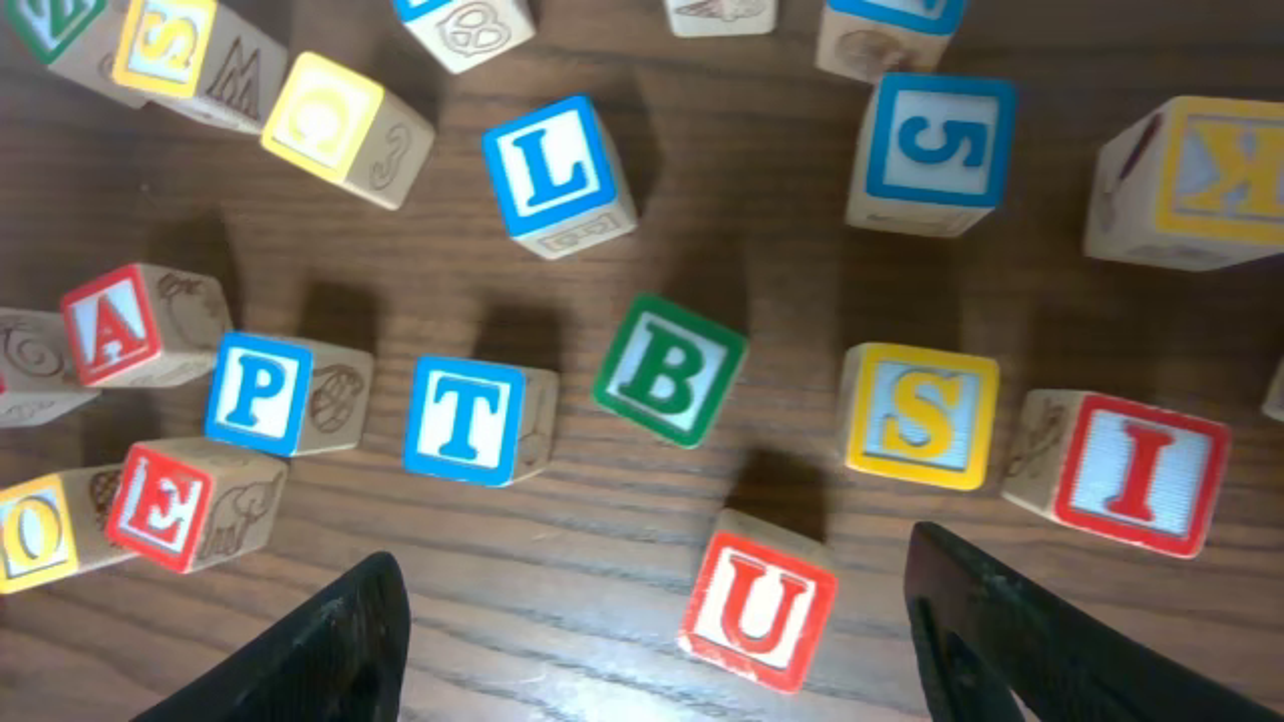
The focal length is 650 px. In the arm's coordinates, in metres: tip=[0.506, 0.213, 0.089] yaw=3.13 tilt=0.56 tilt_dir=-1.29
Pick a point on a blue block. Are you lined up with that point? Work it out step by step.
Blue block: pixel (470, 392)
Where the gripper would land: (694, 514)
Gap right in the image ≈ -0.053 m
Gap up in the image ≈ 0.032 m
Image right, in the arm's axes = (cos(yaw), sin(yaw)) = (cos(3.13), sin(3.13)) = (-1.000, 0.012)
Image up, in the arm's axes = (-sin(yaw), cos(yaw)) = (-0.012, -1.000)
Move = gap right × image right + gap up × image up = -0.053 × (-1.000, 0.012) + 0.032 × (-0.012, -1.000) = (0.053, -0.033) m
Target = tip + move = (0.506, 0.213) + (0.053, -0.033) = (0.559, 0.180) m
Length of the move = √(0.053² + (-0.033)²) = 0.062 m
Lined up (within 0.02 m)? 0.062 ≥ 0.02, so no
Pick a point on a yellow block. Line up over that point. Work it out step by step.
Yellow block: pixel (332, 99)
Where the gripper would land: (694, 514)
Gap right in the image ≈ -0.095 m
Gap up in the image ≈ 0.113 m
Image right, in the arm's axes = (cos(yaw), sin(yaw)) = (cos(3.13), sin(3.13)) = (-1.000, 0.012)
Image up, in the arm's axes = (-sin(yaw), cos(yaw)) = (-0.012, -1.000)
Move = gap right × image right + gap up × image up = -0.095 × (-1.000, 0.012) + 0.113 × (-0.012, -1.000) = (0.094, -0.114) m
Target = tip + move = (0.506, 0.213) + (0.094, -0.114) = (0.600, 0.099) m
Length of the move = √(0.094² + (-0.114)²) = 0.148 m
Lined up before the move (within 0.02 m)? 0.148 ≥ 0.02, so no
